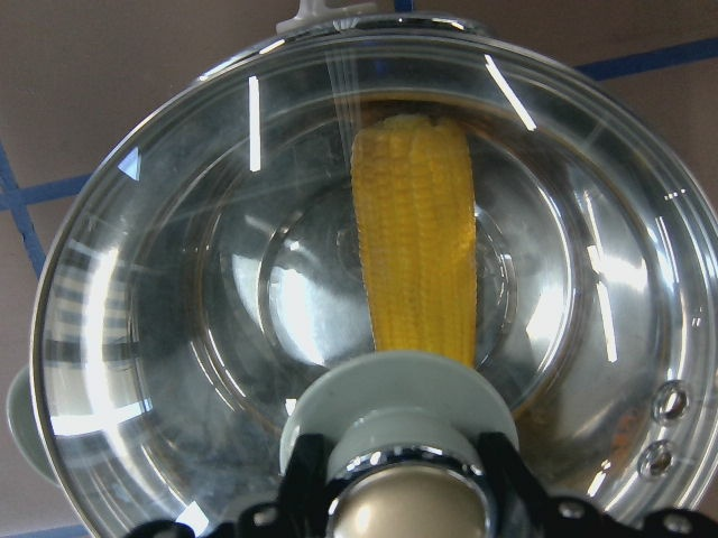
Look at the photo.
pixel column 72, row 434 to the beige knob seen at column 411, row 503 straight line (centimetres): 13
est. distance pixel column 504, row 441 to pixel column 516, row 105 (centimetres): 11
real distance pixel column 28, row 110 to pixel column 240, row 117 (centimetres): 19
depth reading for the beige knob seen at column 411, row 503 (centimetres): 12
